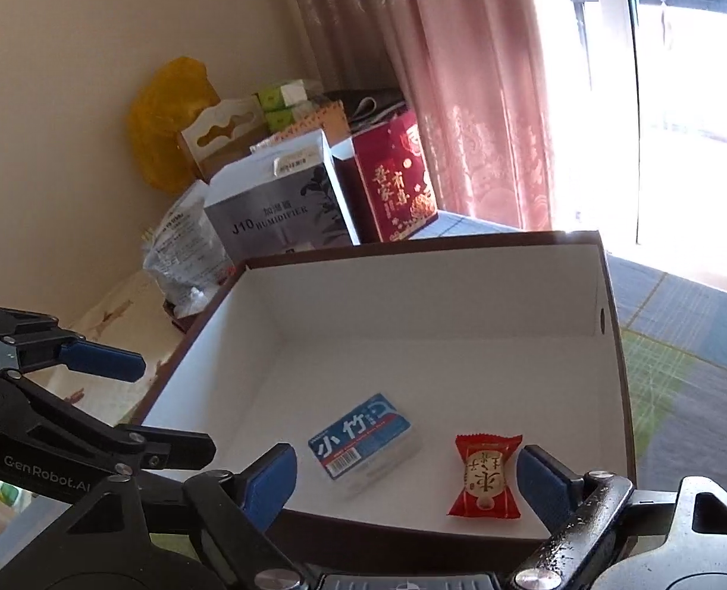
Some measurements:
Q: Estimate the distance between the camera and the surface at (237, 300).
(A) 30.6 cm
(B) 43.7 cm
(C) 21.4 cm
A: (B)
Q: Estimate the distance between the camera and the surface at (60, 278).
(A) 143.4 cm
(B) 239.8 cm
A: (A)
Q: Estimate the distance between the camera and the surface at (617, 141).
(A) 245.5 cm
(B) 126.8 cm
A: (B)
